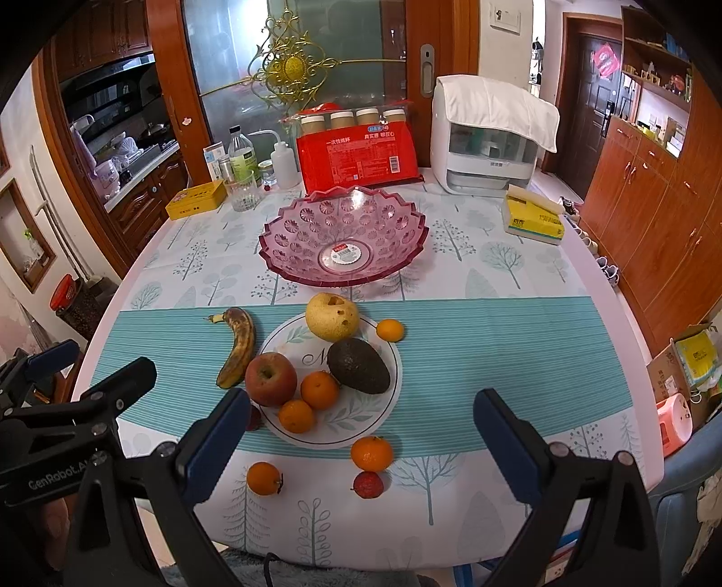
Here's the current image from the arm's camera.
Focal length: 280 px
1. Up or down in the image: which way must the red apple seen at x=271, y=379 move to reach the seemingly pink bowl seen at x=339, y=237?
up
2. Toward the brown banana: must the dark avocado shift left or right in the frame?
left
3. the spot where the brown banana seen at x=237, y=319 is: what camera-relative move (left/right, up/down, forward/back) gets the white plate seen at x=357, y=414 there?
left: 180 mm, up: 114 mm, forward: 62 mm
4. Moving the seemingly pink bowl seen at x=339, y=237 so it sits at the white plate seen at x=357, y=414: farther from the camera, or closer to the camera?
closer
5. In comparison to the seemingly pink bowl seen at x=339, y=237, how is the dark avocado placed relative to the camera: farther or closer?
closer
6. Is the dark avocado narrow enough to fit between gripper fingers opened all the way to 28 mm?
no
